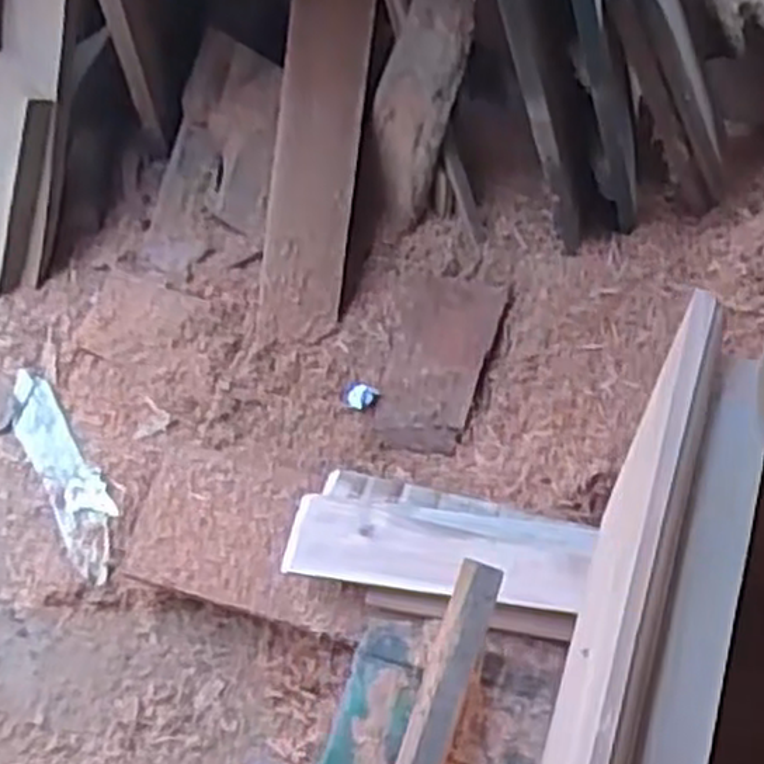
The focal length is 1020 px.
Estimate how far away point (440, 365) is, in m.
1.393
